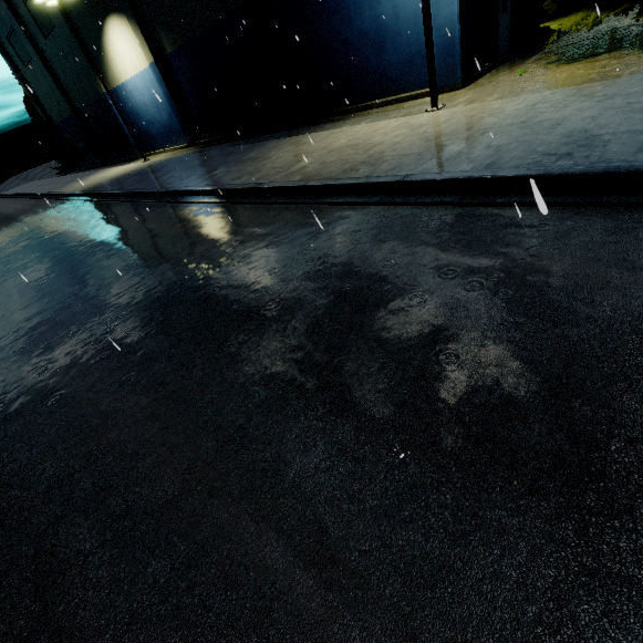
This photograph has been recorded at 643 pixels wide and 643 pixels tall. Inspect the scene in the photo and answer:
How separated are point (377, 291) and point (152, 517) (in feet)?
10.5

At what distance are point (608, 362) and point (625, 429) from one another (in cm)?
61

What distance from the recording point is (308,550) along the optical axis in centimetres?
224

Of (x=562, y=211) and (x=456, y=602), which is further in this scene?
(x=562, y=211)

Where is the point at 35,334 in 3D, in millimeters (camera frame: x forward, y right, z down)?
(6479, -5205, 244)

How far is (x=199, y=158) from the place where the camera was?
17841mm

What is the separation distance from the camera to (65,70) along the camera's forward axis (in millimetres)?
33032

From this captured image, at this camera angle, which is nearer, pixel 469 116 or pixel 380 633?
pixel 380 633

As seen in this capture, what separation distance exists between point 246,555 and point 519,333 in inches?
111

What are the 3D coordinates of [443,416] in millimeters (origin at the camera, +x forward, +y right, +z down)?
(2727, 944, 739)

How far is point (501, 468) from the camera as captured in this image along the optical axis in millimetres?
2297

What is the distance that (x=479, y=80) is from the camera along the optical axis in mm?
13441

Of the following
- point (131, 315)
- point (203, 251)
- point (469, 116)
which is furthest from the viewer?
point (469, 116)

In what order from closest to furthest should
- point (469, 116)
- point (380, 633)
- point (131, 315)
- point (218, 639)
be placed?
point (380, 633)
point (218, 639)
point (131, 315)
point (469, 116)

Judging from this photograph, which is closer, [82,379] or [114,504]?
[114,504]

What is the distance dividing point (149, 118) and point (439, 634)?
1394 inches

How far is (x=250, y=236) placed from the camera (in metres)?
7.34

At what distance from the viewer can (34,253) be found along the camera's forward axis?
1235cm

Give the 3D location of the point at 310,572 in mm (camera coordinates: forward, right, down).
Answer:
(2137, -67, 1538)

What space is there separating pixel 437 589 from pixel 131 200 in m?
17.0

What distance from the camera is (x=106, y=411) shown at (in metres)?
4.03

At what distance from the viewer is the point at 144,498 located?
115 inches

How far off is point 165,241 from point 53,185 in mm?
35603
